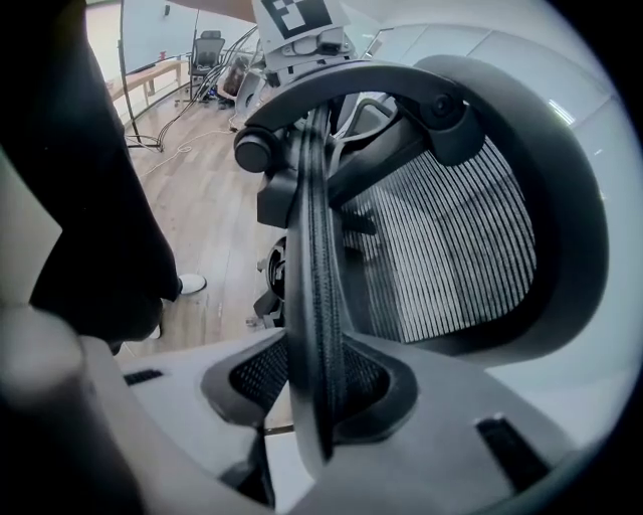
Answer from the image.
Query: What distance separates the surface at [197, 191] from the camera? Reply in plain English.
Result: From the viewpoint of this photo, the surface at [197, 191] is 40.1 inches away.
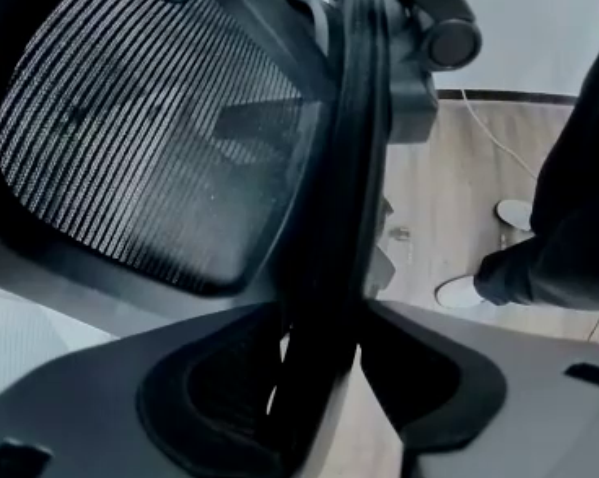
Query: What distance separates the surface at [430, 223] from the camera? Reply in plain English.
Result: From the viewpoint of this photo, the surface at [430, 223] is 38.5 inches away.
